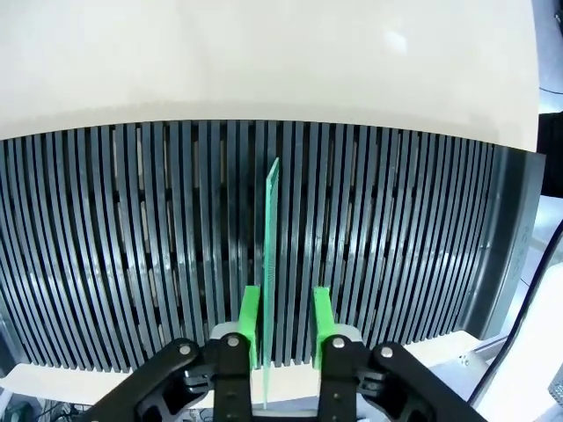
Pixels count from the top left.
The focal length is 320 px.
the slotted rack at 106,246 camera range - 0.17 m
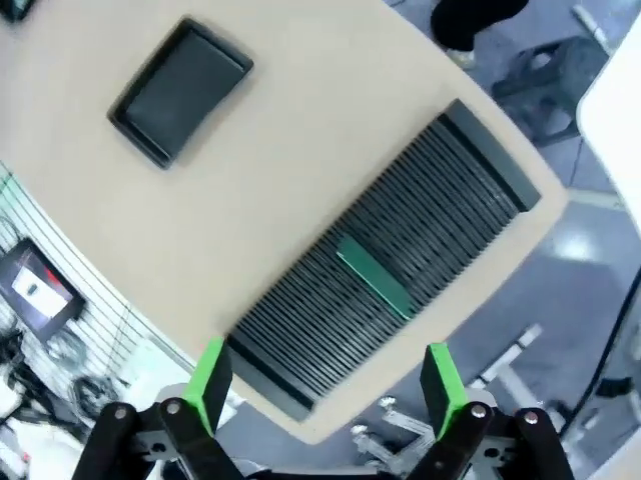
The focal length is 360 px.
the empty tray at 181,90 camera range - 0.45 m
